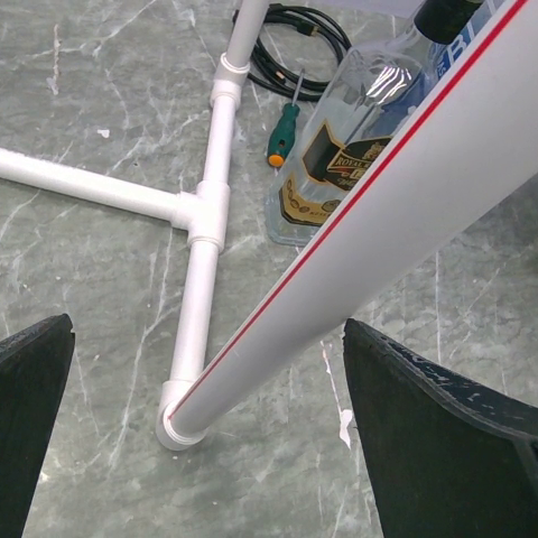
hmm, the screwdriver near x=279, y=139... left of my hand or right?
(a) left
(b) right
b

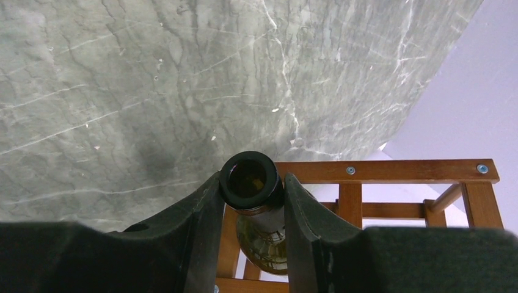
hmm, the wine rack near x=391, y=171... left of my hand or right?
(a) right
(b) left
a

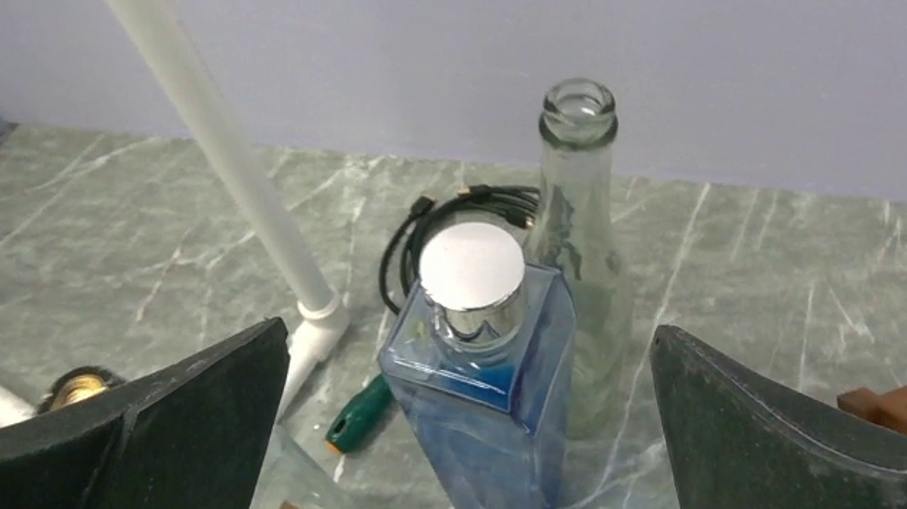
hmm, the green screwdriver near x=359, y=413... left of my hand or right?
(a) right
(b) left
b

